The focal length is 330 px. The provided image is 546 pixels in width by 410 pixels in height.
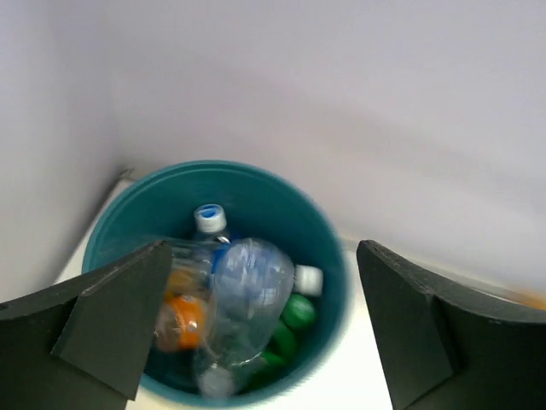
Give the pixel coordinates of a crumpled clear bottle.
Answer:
(243, 299)

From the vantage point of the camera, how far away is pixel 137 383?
0.116 m

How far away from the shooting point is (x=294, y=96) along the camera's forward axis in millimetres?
487

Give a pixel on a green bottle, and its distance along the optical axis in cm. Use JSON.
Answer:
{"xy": [290, 320], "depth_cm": 36.1}

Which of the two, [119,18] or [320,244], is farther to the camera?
[119,18]

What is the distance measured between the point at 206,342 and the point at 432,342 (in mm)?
317

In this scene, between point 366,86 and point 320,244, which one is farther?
point 366,86

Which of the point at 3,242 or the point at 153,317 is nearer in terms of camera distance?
the point at 153,317

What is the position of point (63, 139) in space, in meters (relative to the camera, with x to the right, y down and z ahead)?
(-0.306, -0.101, 0.478)

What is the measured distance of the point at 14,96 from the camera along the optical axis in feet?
1.185

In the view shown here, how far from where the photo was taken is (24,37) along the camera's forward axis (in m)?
0.347

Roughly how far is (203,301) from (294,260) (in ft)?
0.381

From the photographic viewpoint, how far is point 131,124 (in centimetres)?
57.2

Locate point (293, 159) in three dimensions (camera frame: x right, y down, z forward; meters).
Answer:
(0.032, -0.087, 0.579)

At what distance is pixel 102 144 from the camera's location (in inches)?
23.69

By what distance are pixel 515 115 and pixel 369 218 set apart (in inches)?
11.45

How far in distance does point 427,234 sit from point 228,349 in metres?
0.495

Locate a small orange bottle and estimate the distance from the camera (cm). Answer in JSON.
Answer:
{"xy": [179, 320], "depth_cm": 35.3}

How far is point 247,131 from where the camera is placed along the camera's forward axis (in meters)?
0.548

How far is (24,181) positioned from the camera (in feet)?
1.392

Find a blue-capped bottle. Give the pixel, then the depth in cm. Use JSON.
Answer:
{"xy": [209, 220], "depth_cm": 41.3}

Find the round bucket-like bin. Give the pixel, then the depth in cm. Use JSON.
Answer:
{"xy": [256, 192], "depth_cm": 39.8}
